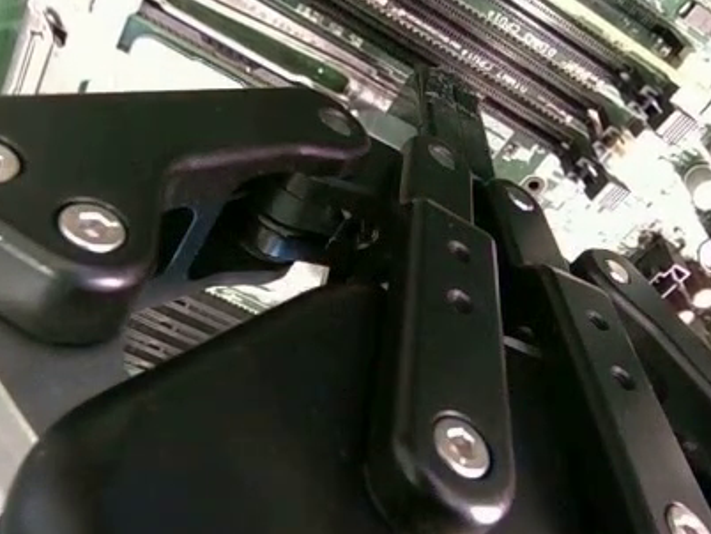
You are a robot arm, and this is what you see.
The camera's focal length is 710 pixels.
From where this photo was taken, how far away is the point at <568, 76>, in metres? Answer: 0.155 metres
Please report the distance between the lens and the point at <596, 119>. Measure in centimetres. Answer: 15.5 centimetres
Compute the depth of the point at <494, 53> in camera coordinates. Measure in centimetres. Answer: 15.3 centimetres
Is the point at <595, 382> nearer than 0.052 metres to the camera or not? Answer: No
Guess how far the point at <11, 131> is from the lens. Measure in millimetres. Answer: 81 millimetres
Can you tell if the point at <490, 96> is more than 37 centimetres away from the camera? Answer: No
